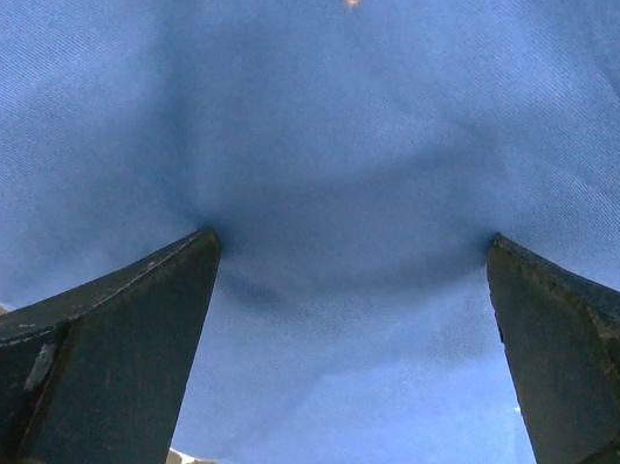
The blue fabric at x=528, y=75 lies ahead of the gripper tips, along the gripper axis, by 1.5 centimetres.
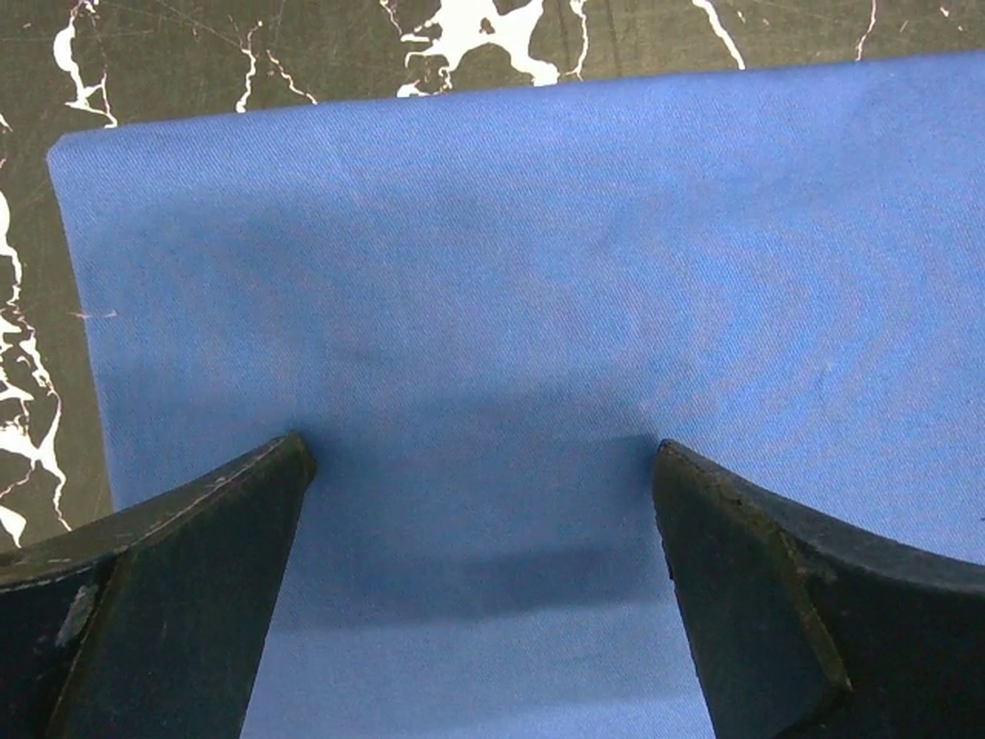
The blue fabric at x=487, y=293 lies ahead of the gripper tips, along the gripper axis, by 2.6 centimetres.
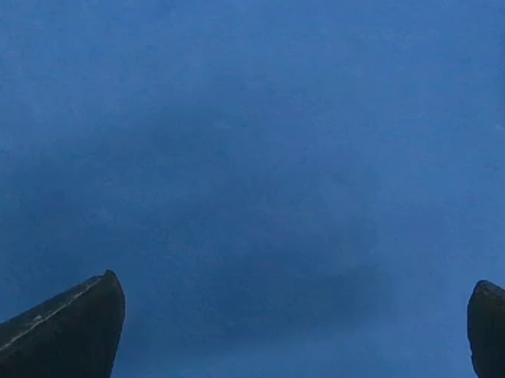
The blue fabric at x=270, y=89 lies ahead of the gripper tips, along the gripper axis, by 7.4 centimetres.
